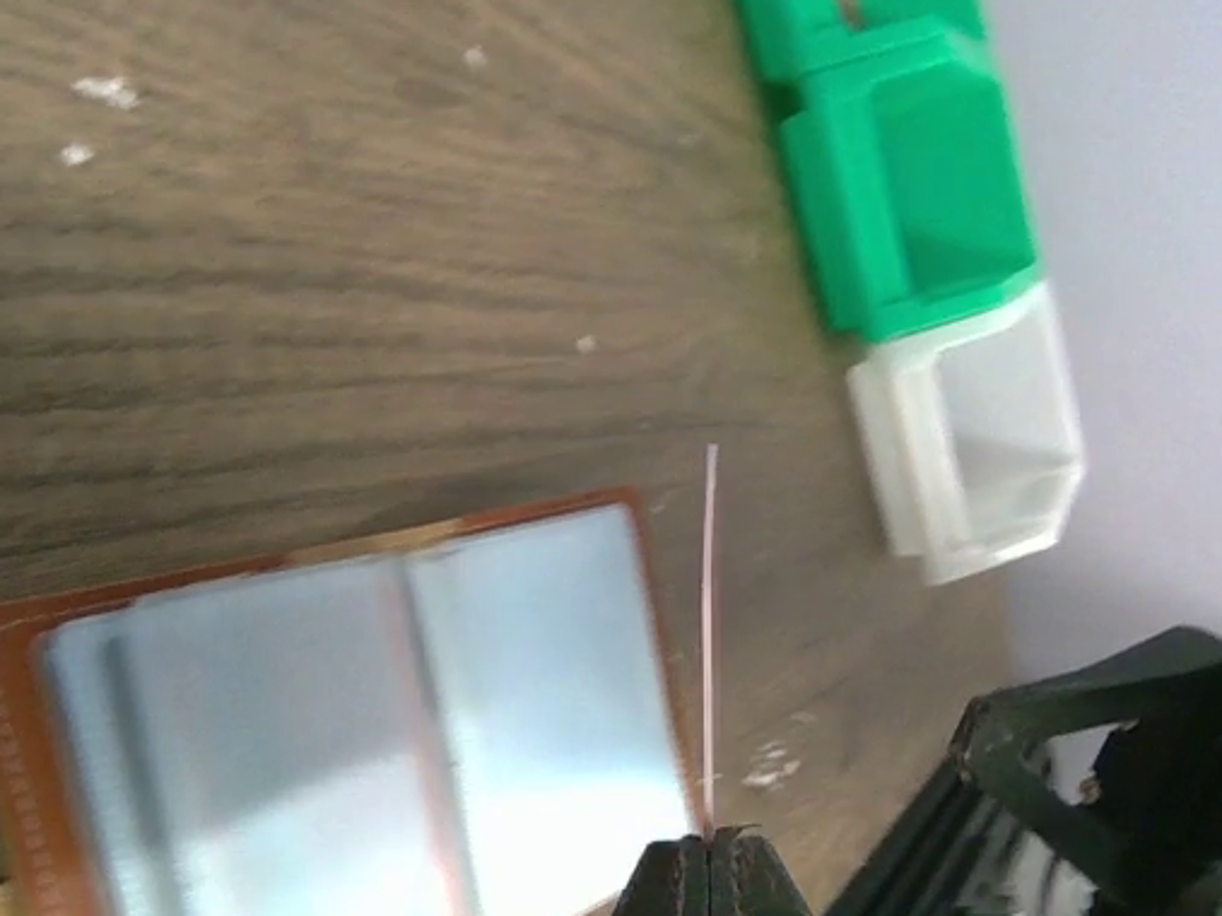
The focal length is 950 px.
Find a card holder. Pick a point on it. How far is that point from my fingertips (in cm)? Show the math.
Where the fingertips would meet: pixel (710, 894), depth ~ 9.5 cm
Card holder: pixel (304, 784), depth ~ 17.3 cm
Ahead = object depth - fingertip depth = 17.3 - 9.5 = 7.8 cm
Right of the fingertips ~ -7.4 cm
Down from the fingertips ~ 0.8 cm
Straight-line distance = sqrt(ahead**2 + right**2 + down**2) = sqrt(7.8**2 + (-7.4)**2 + 0.8**2) = 10.8 cm
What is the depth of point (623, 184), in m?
0.326
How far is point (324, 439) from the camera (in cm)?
20.4
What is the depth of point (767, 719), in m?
0.357
